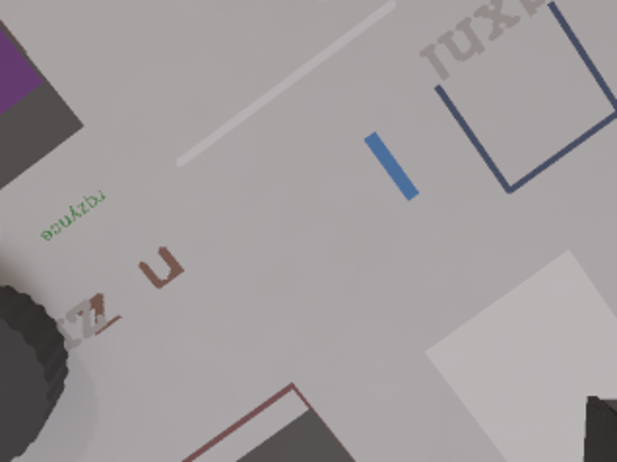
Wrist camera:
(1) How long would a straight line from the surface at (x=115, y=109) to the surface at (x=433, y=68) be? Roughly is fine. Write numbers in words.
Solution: Ten centimetres.
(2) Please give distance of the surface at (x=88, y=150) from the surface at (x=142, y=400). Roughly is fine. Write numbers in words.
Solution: Nine centimetres.
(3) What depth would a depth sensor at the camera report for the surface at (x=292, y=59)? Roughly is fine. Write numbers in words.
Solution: Twenty-four centimetres.
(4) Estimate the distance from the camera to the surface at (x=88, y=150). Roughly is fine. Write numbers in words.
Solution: Twenty-four centimetres.
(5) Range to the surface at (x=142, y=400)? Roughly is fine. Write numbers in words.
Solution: Twenty-six centimetres.
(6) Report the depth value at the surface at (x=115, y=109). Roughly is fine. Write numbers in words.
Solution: Twenty-four centimetres.
